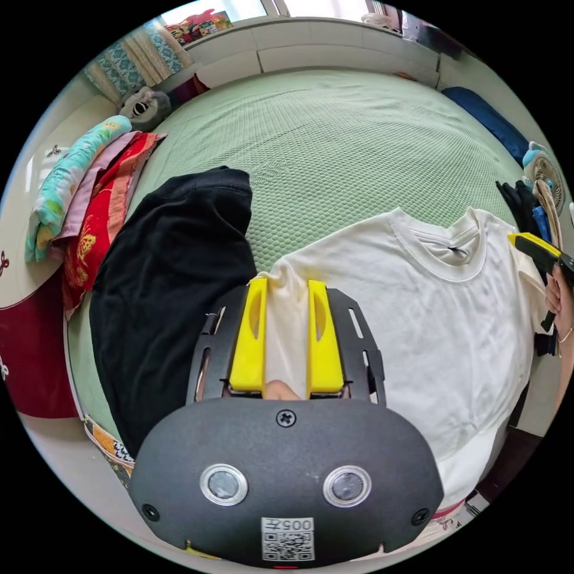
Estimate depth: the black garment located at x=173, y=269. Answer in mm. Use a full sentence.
From the lens, the black garment located at x=173, y=269 is about 142 millimetres away.
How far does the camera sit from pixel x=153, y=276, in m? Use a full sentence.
The distance between the lens and pixel x=153, y=276 is 0.144 metres.
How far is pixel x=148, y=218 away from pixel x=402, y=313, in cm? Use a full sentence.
The vector from pixel x=148, y=218 to pixel x=402, y=313 has a length of 30.6 centimetres.
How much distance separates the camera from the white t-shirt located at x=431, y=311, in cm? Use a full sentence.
From the lens, the white t-shirt located at x=431, y=311 is about 15.4 centimetres away.
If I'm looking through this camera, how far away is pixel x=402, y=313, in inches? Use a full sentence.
The distance from the camera to pixel x=402, y=313 is 6.4 inches.
